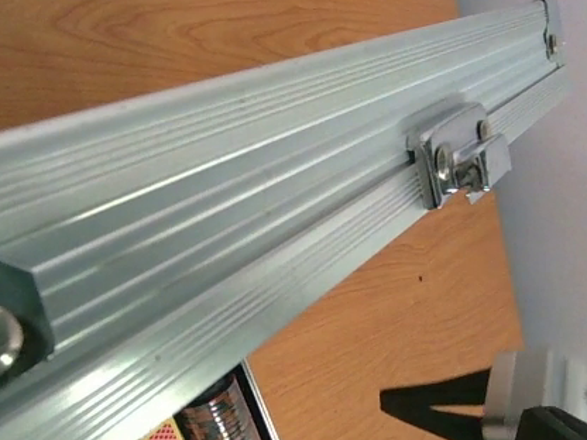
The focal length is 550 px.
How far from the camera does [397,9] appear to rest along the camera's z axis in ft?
2.100

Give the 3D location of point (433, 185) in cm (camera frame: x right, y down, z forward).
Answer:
(3.2, -0.8, 12.8)

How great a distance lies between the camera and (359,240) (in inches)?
4.34

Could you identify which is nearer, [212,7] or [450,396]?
[450,396]

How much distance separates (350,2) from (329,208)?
0.512m

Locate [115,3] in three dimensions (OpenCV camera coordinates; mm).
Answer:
(-113, -137, 346)

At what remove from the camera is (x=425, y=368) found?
0.568 m

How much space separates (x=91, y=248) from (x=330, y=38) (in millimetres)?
494

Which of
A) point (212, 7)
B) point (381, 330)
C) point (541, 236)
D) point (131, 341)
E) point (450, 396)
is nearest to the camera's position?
point (131, 341)

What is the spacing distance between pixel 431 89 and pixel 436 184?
2.7cm

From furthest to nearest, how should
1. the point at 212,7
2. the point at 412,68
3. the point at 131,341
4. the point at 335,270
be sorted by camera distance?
the point at 212,7 > the point at 412,68 > the point at 335,270 > the point at 131,341

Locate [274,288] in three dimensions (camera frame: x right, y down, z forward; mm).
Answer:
(-3, 11, 92)

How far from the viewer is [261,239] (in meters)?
0.091

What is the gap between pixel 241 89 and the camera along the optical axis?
9.2 centimetres

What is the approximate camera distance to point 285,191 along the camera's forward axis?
97mm

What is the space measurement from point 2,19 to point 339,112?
0.257 m

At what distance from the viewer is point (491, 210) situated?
759mm

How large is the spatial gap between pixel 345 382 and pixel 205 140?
0.411 m

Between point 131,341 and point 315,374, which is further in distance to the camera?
point 315,374

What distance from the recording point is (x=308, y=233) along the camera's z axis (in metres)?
0.100

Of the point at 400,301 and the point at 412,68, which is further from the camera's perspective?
the point at 400,301

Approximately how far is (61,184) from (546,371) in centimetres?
18.6

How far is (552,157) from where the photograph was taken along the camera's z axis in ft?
2.586
